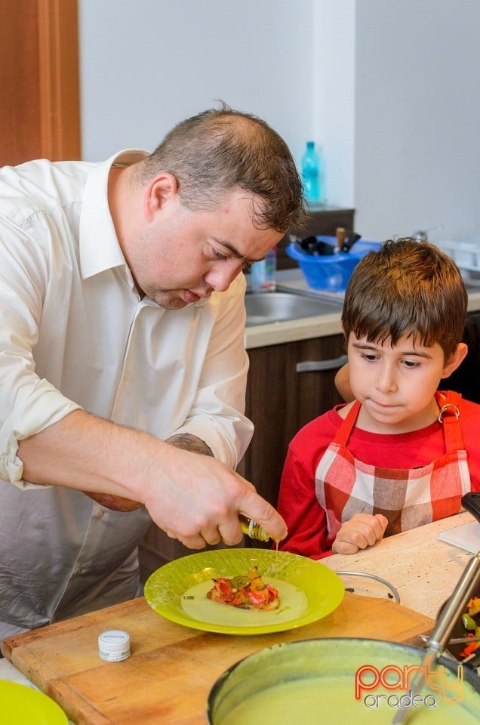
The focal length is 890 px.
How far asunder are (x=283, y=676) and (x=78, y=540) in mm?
761

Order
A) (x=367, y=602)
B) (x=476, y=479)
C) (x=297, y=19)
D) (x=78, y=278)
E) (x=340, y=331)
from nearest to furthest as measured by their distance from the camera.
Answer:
(x=367, y=602) → (x=78, y=278) → (x=476, y=479) → (x=340, y=331) → (x=297, y=19)

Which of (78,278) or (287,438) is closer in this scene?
(78,278)

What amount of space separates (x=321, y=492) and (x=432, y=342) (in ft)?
1.16

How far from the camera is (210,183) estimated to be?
50.6 inches

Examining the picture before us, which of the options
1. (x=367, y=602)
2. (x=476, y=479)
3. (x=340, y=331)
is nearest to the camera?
(x=367, y=602)

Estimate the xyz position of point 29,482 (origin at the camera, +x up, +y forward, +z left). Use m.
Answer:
(-0.15, 1.14, 0.27)

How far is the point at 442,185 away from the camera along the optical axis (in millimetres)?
3547

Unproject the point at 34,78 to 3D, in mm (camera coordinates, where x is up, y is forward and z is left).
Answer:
(863, 2701, 624)

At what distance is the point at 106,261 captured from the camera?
1404 millimetres

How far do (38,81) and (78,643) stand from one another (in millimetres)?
2081

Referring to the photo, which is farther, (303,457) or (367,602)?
(303,457)

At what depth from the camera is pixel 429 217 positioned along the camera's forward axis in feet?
11.6

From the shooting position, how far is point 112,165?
1.50 m

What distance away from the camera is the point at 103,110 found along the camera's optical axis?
9.16ft

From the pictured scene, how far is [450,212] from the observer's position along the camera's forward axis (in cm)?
361

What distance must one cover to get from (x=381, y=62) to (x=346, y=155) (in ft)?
1.16

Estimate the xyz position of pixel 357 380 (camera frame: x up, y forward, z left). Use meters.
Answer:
(-0.03, 1.66, -0.22)

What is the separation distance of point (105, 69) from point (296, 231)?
2.77 ft

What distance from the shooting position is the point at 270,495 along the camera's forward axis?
8.70ft

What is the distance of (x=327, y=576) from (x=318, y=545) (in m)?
0.43

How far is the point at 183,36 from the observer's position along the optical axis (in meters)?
2.90
